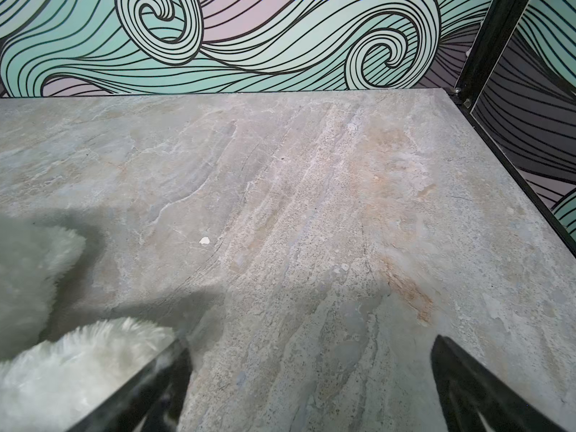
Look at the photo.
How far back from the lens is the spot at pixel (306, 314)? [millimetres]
Approximately 176 mm

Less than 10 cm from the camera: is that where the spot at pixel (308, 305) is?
No

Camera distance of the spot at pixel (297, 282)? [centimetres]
Approximately 19.1 cm

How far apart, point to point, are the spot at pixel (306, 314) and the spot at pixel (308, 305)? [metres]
Approximately 0.006 m

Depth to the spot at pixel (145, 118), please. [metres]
Approximately 0.348 m

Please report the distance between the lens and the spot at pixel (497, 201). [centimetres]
Approximately 22.3 cm

